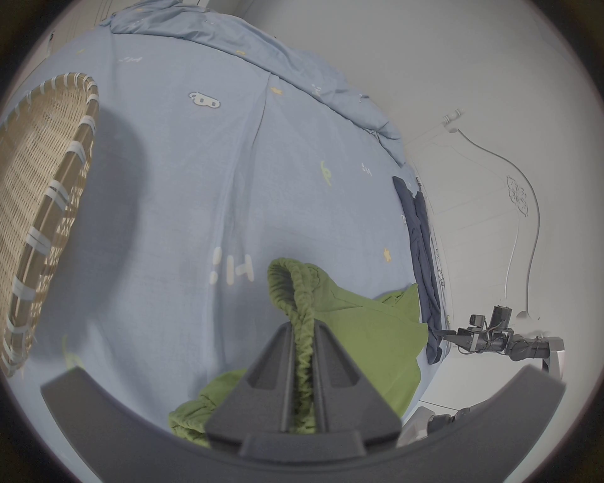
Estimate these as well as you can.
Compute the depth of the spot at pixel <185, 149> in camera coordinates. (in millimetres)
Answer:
143
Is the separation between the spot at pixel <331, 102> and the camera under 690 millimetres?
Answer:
yes
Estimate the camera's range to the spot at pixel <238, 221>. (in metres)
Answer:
0.162
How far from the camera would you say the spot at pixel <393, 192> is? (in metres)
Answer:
0.511
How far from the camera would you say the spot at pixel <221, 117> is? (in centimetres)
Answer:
18.2
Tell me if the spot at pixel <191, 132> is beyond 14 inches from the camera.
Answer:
no
